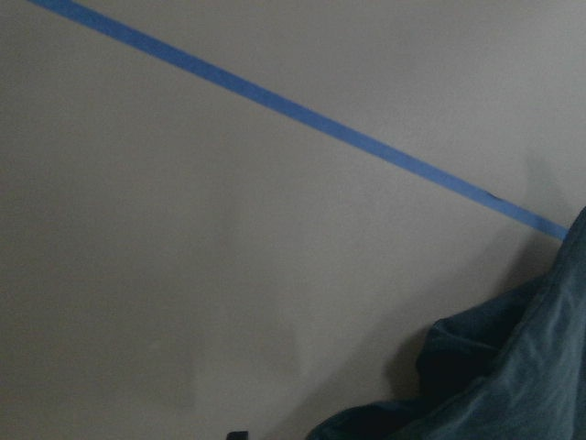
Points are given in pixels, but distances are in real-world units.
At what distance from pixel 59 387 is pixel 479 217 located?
24.5 cm

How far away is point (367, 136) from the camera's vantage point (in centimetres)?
25.0

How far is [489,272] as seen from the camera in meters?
0.264

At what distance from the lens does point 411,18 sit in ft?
0.924

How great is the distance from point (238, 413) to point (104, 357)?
67 mm

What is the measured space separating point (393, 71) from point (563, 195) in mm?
150

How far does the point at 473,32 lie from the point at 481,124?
0.230 ft

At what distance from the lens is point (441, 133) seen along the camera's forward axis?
27.0cm

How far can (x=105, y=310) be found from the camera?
0.193 meters

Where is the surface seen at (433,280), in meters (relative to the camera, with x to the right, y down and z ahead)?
(0.083, 0.034, 0.251)

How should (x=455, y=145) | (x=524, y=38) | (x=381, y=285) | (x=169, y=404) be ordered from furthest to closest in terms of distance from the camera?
(x=524, y=38) > (x=455, y=145) > (x=381, y=285) > (x=169, y=404)

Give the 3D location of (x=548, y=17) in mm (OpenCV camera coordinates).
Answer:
(199, -159, 329)

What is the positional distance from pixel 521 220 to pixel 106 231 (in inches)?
9.85

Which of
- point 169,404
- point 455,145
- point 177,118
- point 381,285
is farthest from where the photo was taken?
point 455,145

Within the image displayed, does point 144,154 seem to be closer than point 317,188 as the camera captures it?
Yes

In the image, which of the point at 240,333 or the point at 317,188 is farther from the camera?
the point at 317,188

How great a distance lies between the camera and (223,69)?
22.8cm

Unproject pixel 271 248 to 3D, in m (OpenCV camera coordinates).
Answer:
(-0.012, 0.014, 0.224)

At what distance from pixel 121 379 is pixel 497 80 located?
0.977 feet

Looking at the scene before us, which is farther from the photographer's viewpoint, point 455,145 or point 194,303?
point 455,145

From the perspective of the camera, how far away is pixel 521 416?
0.229m

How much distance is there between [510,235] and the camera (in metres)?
0.274

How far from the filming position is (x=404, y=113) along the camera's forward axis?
26.3 centimetres
